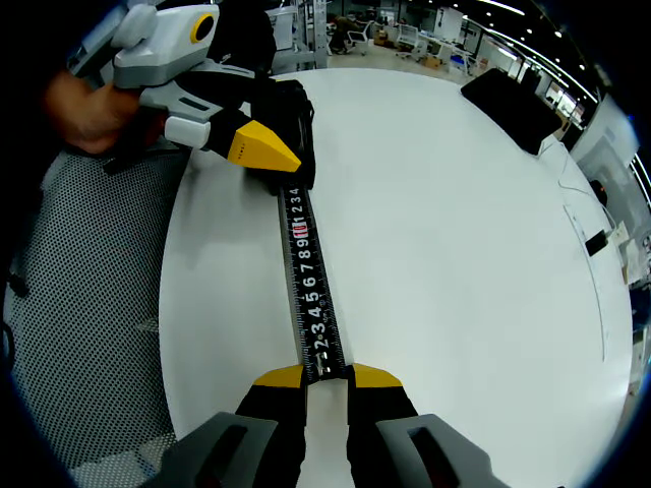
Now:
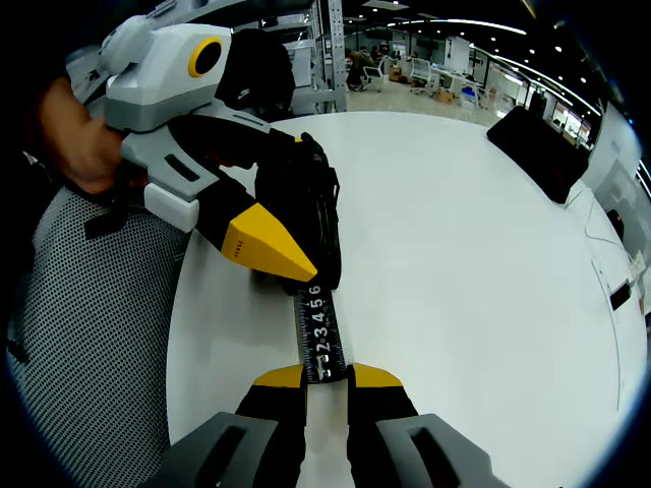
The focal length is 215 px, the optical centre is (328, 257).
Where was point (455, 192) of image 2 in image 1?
[421, 130]
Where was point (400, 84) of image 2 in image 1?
[385, 49]
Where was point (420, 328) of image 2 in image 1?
[386, 224]
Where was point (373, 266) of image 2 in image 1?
[344, 178]
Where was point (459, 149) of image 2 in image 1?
[430, 100]
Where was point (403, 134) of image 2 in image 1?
[377, 86]
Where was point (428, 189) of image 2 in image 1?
[396, 126]
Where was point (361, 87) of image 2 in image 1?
[345, 51]
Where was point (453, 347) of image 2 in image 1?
[418, 242]
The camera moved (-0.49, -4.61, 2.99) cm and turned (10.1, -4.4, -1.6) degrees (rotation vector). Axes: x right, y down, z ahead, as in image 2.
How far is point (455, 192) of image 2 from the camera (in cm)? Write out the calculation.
Same point in image 1: (421, 130)
Lens distortion: too large to triangulate
Depth by eye ≈ 21.5 cm
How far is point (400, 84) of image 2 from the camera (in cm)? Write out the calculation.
Same point in image 1: (385, 49)
Lens distortion: too large to triangulate
Depth by eye ≈ 289.3 cm
